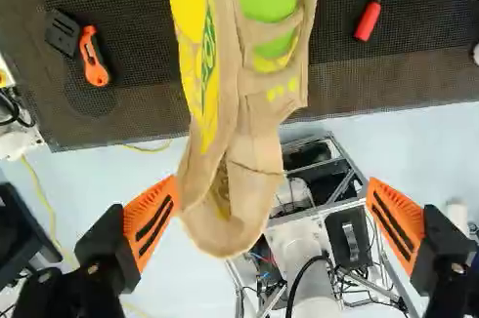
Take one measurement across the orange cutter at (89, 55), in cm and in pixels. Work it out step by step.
Actual size ~ 10.0 cm
Endpoints: (82, 29), (99, 87)
Size in pixels = sqrt((99 - 82)**2 + (87 - 29)**2) = 60 px
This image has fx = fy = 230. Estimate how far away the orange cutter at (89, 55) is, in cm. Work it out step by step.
Depth = focal length * actual size / size in pixels = 230 * 10.0 / 60 = 38.3 cm
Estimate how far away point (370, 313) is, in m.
1.772
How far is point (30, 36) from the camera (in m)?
0.400
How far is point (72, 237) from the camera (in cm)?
140.0
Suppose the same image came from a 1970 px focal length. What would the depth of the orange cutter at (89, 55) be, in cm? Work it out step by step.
Depth = focal length * actual size / size in pixels = 1970 * 10.0 / 60 = 328.3 cm
